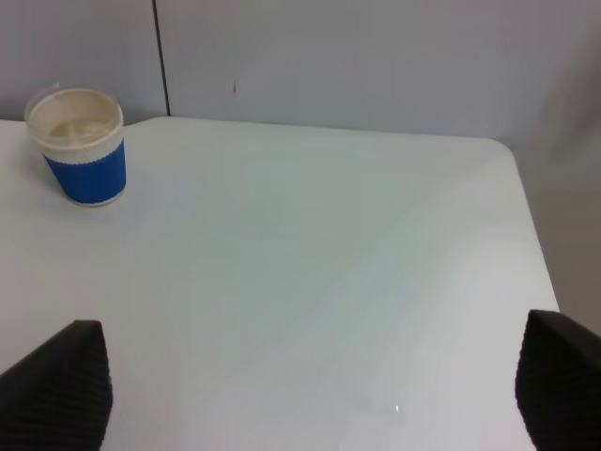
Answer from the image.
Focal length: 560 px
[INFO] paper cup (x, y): (x=78, y=146)
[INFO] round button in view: 0
